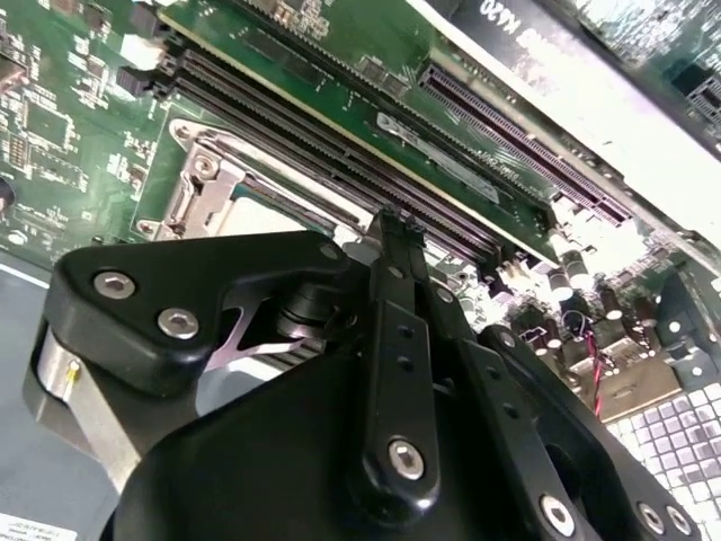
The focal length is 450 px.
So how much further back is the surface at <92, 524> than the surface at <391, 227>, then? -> Around 1.2in.
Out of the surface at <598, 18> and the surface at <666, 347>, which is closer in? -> The surface at <598, 18>.
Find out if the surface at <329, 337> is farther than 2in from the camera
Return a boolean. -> True
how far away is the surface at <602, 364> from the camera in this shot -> Around 7.9in.
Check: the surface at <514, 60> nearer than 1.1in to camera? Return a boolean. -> False
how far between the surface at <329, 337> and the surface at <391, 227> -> Around 2.0in.
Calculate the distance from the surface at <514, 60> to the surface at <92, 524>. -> Around 8.6in.
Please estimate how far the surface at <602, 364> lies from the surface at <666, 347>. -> Around 1.1in.
